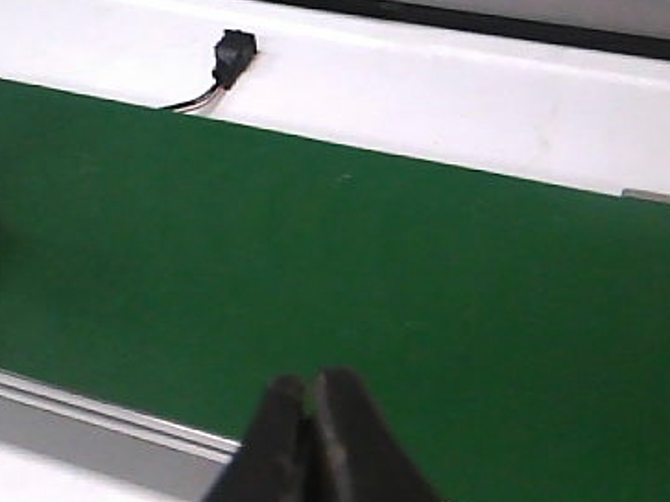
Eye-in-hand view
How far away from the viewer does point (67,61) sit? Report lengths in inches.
around 22.3 inches
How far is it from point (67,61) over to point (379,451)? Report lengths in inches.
around 20.6 inches
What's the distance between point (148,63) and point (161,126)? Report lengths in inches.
around 6.1 inches
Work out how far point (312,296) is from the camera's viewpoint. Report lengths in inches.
around 13.9 inches
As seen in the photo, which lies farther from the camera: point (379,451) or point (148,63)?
point (148,63)
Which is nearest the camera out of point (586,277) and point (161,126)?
point (586,277)
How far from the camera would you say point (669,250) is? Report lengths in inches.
around 14.0 inches
